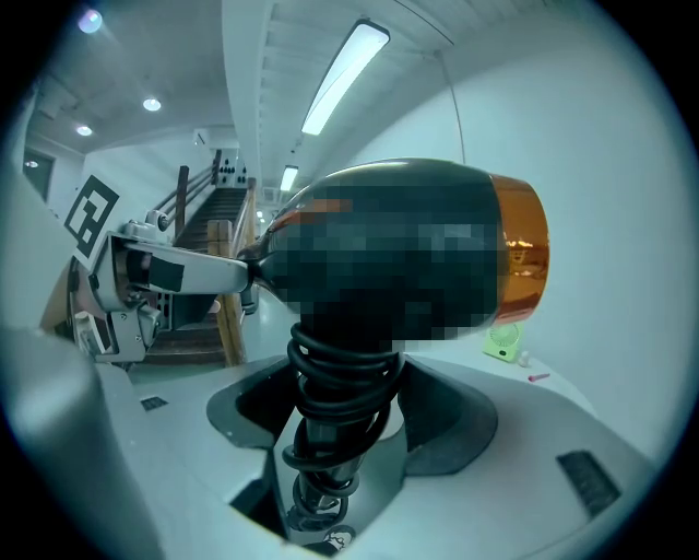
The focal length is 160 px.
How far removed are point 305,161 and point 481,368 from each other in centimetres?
345.7

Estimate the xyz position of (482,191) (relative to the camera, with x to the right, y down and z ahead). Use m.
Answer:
(0.063, -0.040, 0.061)

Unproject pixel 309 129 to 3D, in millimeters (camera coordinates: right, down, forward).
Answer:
(-380, -1420, 1273)

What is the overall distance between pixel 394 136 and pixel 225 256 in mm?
1657

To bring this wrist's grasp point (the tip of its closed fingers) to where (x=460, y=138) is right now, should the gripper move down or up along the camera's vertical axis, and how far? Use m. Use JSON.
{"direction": "up", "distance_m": 0.816}

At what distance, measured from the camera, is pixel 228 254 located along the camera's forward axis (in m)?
1.089

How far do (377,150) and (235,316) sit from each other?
1.946 metres

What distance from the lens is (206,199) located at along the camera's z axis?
3.304m

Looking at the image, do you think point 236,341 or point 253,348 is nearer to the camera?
point 236,341

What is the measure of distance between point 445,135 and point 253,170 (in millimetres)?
2983

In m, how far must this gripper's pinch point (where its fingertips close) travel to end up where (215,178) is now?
6.346

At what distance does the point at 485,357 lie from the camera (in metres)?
0.508

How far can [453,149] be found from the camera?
708mm

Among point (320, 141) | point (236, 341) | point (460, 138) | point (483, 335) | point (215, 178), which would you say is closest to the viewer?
point (483, 335)

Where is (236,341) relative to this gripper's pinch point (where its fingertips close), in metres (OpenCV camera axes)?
(-0.963, 0.515, 1.108)

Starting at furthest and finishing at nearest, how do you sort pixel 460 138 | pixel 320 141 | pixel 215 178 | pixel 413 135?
pixel 215 178
pixel 320 141
pixel 413 135
pixel 460 138

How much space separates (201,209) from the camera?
2.927 metres

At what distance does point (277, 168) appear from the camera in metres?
2.825

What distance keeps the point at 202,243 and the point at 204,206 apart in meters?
1.679

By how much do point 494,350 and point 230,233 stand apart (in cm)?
172.6

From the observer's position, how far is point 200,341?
4.288ft

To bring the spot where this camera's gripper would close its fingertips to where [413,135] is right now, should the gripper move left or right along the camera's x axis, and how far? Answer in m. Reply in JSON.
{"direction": "right", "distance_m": 0.474}

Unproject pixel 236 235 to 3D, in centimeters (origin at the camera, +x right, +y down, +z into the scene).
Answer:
(-123.9, -44.5, 159.6)

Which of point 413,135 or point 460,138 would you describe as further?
point 413,135

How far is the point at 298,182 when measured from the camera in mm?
3538

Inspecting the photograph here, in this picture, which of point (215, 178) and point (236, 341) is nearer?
point (236, 341)

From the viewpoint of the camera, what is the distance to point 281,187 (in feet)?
10.188
